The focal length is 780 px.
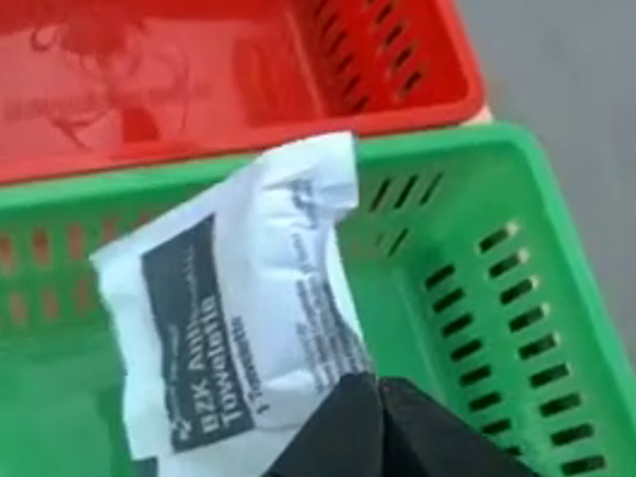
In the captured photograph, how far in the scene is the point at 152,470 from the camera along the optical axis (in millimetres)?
131

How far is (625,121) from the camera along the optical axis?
146.2 cm

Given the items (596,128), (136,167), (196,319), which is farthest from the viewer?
(596,128)

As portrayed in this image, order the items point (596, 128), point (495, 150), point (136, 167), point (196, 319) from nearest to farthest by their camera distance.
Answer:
point (196, 319)
point (136, 167)
point (495, 150)
point (596, 128)

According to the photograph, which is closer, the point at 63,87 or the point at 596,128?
the point at 63,87

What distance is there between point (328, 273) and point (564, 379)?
0.09 m

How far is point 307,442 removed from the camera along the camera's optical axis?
0.271 ft

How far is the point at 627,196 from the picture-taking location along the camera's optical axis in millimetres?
1397

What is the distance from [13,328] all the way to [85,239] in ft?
0.13

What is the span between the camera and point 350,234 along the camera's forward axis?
0.651 ft

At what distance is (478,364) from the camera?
0.658 ft

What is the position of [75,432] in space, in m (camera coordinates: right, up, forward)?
(-0.058, -0.046, 0.183)

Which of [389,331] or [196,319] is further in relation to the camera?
[389,331]

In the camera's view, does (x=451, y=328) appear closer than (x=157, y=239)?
No

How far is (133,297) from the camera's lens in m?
0.14

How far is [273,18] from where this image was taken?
24.2cm

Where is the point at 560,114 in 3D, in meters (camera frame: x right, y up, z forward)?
(0.434, 0.221, 1.425)

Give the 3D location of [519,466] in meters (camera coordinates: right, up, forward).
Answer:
(0.020, -0.023, 0.078)

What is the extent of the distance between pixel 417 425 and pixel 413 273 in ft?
0.43

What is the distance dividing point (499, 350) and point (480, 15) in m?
1.36

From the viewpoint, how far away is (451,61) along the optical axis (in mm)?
188

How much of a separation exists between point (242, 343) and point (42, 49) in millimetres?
140

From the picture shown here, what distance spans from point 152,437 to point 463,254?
0.328 feet
